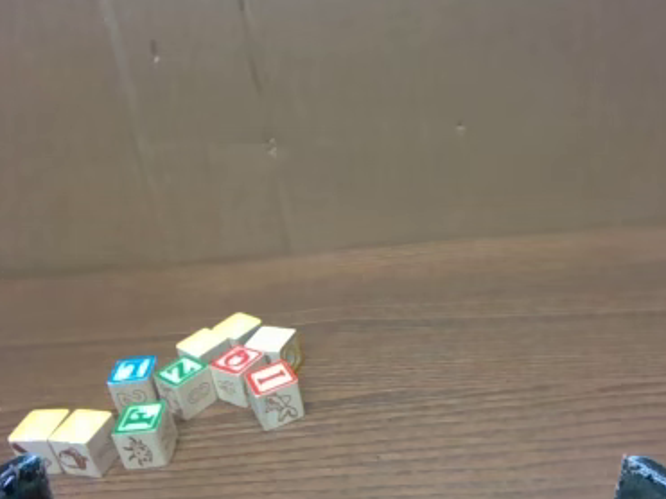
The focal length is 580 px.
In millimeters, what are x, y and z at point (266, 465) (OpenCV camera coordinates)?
(-41, 134, 355)

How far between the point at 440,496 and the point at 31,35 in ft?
1.92

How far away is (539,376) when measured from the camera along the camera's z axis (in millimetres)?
395

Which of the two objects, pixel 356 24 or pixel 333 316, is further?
pixel 356 24

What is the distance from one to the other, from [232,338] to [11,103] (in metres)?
0.40

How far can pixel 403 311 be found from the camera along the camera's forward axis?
0.50 m

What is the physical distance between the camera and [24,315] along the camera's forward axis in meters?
0.62

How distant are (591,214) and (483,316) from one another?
197 mm

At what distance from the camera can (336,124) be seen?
58.7 centimetres

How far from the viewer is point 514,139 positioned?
567 mm

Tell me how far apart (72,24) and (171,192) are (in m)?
0.19

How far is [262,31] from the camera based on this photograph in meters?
0.56

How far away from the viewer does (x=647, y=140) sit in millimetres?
549

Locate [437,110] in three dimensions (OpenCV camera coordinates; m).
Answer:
(0.100, -0.133, 0.567)

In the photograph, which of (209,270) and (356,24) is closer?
(356,24)

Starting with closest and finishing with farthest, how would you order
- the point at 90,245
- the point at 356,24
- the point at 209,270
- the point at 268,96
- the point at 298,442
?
the point at 298,442 < the point at 356,24 < the point at 268,96 < the point at 209,270 < the point at 90,245

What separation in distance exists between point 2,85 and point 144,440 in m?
0.46

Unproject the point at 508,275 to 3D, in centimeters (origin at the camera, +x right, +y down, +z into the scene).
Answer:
(16.0, 2.4, 53.1)

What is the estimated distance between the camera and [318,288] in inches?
22.34

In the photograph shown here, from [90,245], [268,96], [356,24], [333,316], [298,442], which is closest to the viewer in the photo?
[298,442]

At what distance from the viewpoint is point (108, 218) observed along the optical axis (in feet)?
2.21

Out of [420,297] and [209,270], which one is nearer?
[420,297]

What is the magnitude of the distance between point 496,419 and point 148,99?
1.515 ft
